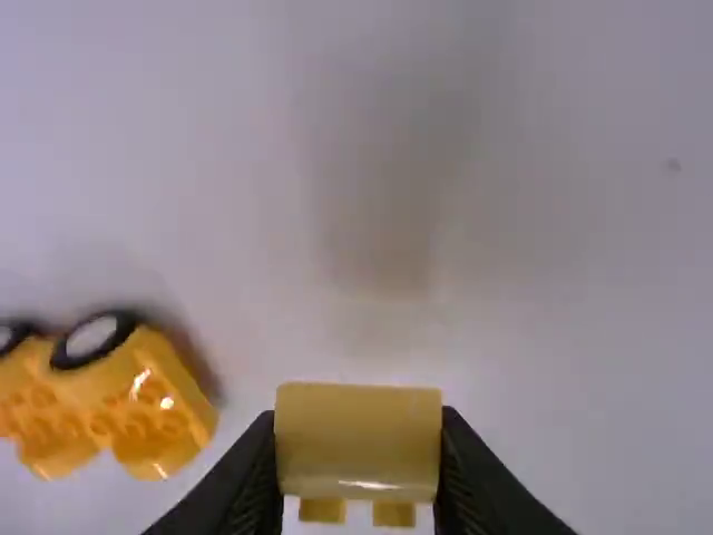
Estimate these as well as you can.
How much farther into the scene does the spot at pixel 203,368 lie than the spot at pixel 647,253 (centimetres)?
around 5.6 cm
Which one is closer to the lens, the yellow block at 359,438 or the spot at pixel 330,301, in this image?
the yellow block at 359,438
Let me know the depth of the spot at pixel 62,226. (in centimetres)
around 13.7 cm
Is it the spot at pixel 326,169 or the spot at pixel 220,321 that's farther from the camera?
the spot at pixel 220,321
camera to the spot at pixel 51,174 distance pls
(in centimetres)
around 12.6 cm
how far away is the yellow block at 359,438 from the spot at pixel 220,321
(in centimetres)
around 8.8 cm
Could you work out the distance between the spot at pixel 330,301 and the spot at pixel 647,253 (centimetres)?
around 8.9 cm
